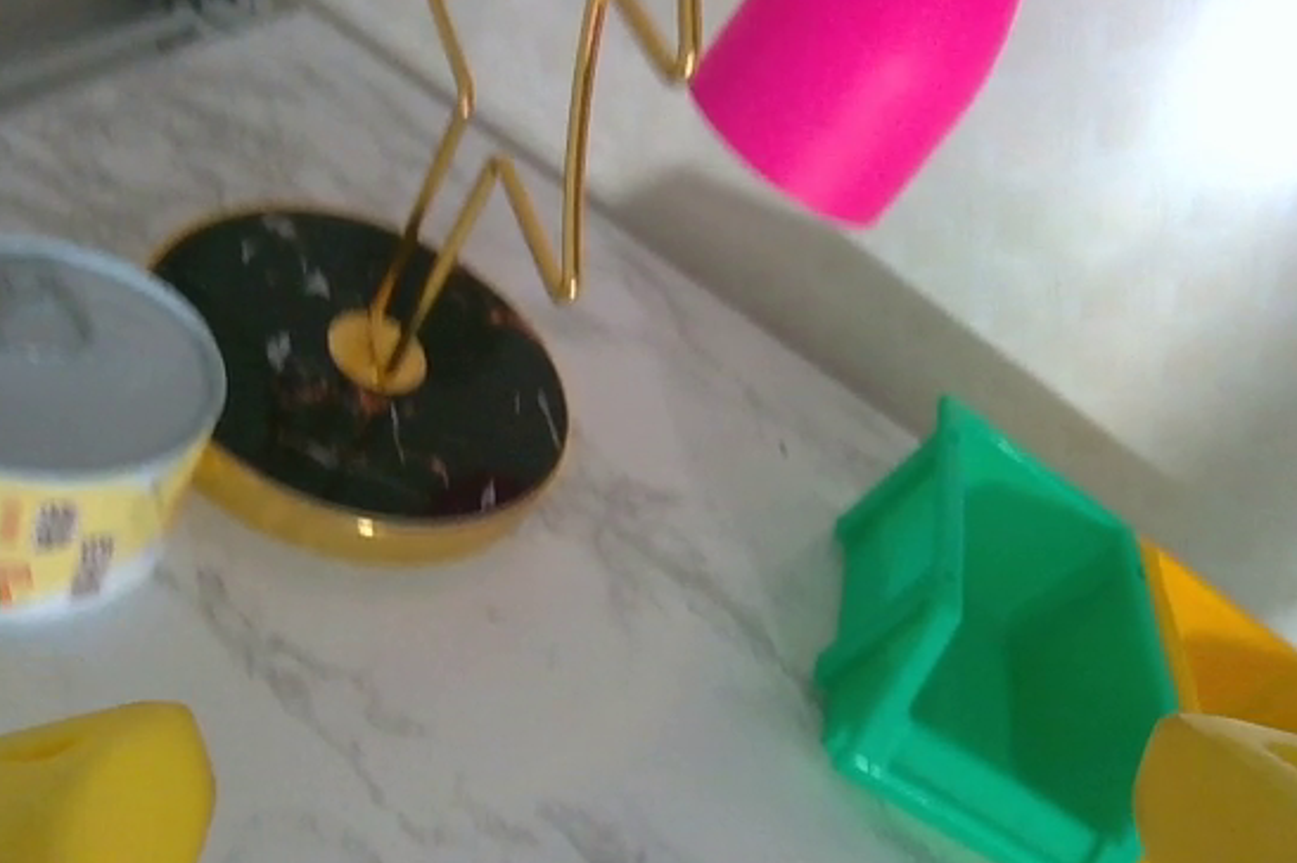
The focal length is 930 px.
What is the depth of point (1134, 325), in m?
0.507
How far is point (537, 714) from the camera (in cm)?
29.8
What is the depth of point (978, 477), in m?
0.437
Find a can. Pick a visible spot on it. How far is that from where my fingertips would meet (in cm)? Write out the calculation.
Where the fingertips would meet: at (672, 757), depth ≈ 9.5 cm
Can: at (62, 371), depth ≈ 21.2 cm
Forward = object depth − fingertip depth = 21.2 − 9.5 = 11.7 cm
Right of the fingertips ≈ -14.0 cm
Down from the fingertips ≈ -5.2 cm
Total distance = √(forward² + right² + down²) = √(11.7² + (-14.0)² + (-5.2)²) = 19.0 cm
